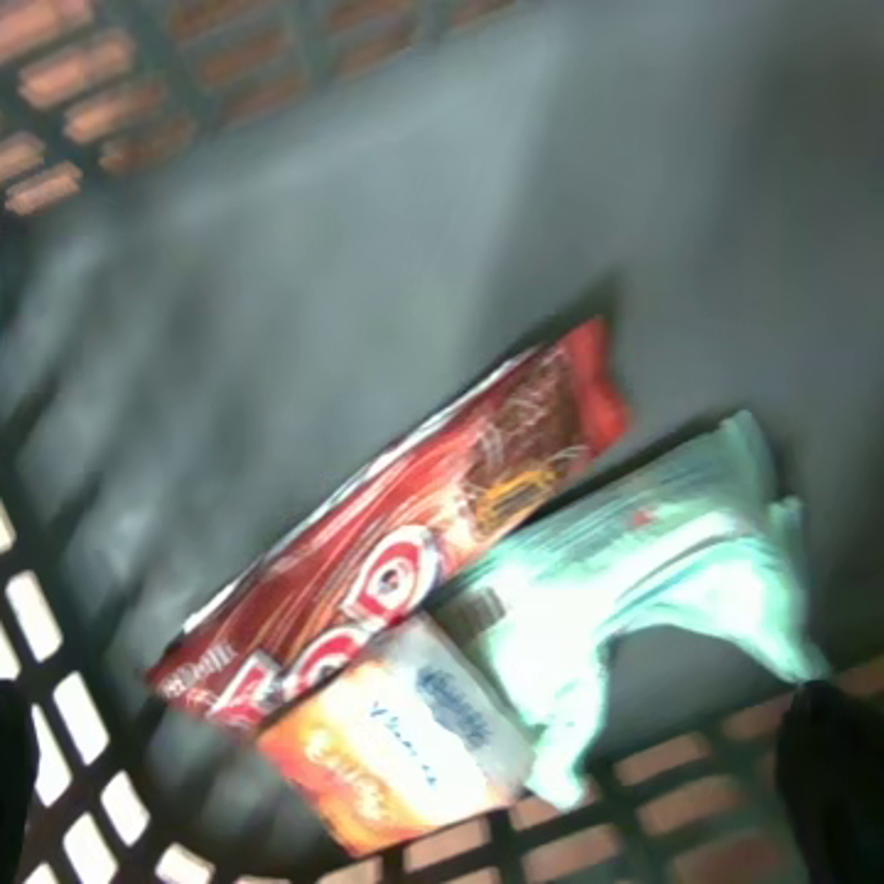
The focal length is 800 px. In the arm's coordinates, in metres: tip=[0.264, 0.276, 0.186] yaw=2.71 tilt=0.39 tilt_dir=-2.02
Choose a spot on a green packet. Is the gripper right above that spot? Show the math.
Green packet: at (669, 553)
Spot straight below the gripper: (396, 533)
Error right in the image ≈ 0.075 m
Error up in the image ≈ -0.004 m
Image right, in the arm's axes = (cos(yaw), sin(yaw)) = (cos(2.71), sin(2.71)) = (-0.908, 0.418)
Image up, in the arm's axes = (-sin(yaw), cos(yaw)) = (-0.418, -0.908)
Move = error right × image right + error up × image up = 0.075 × (-0.908, 0.418) + (-0.004) × (-0.418, -0.908) = (-0.066, 0.035) m
Target = tip + move = (0.264, 0.276) + (-0.066, 0.035) = (0.198, 0.311) m
Distance to move = √((-0.066)² + 0.035²) = 0.075 m
Lined up (within 0.02 m)? 0.075 ≥ 0.02, so no
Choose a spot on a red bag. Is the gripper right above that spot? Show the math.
Red bag: at (433, 502)
Spot straight below the gripper: (396, 533)
Error right in the image ≈ 0.011 m
Error up in the image ≈ 0.008 m
Image right, in the arm's axes = (cos(yaw), sin(yaw)) = (cos(2.71), sin(2.71)) = (-0.908, 0.418)
Image up, in the arm's axes = (-sin(yaw), cos(yaw)) = (-0.418, -0.908)
Move = error right × image right + error up × image up = 0.011 × (-0.908, 0.418) + 0.008 × (-0.418, -0.908) = (-0.013, -0.003) m
Target = tip + move = (0.264, 0.276) + (-0.013, -0.003) = (0.251, 0.273) m
Distance to move = √((-0.013)² + (-0.003)²) = 0.013 m
Lined up (within 0.02 m)? 0.013 < 0.02, so yes
